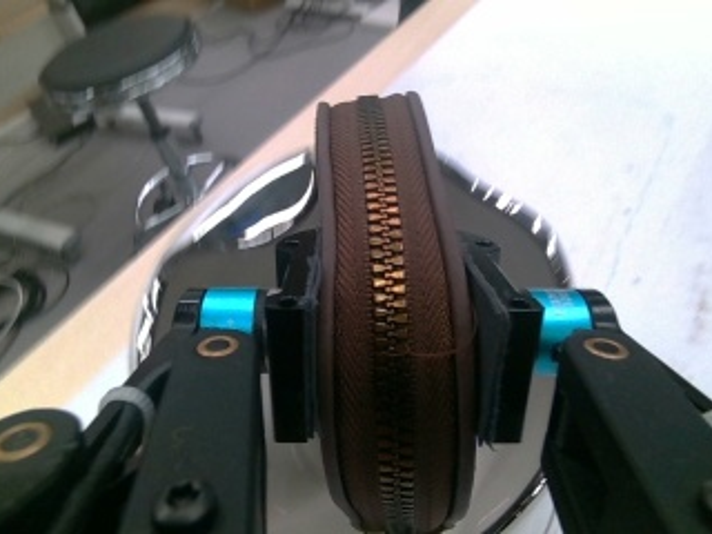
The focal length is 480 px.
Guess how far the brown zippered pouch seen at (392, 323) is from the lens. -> 8.5 cm.
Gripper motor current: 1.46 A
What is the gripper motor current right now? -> The gripper motor current is 1.46 A.
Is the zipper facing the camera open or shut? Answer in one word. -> Shut
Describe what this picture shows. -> A robot gripper holds a brown zippered case upright above a shiny metallic plate or tray on a table, with a round stool on the floor in the background.
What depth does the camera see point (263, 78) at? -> 187.9 cm.
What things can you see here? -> A brown zippered case, a black gripper with blue parts, a shiny tray or plate, a table, a round stool and some cables.
